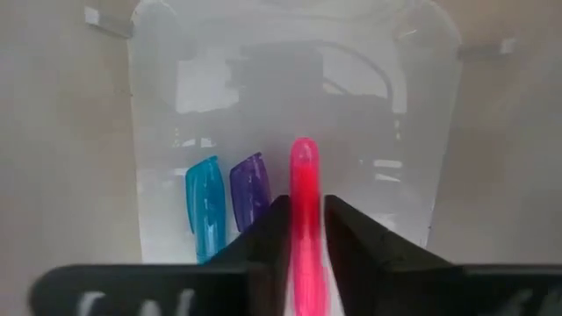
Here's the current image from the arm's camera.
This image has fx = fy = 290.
**fingertips—the pink marker located at (x=309, y=284) distance? No need to be exact.**
Roughly 1 inch

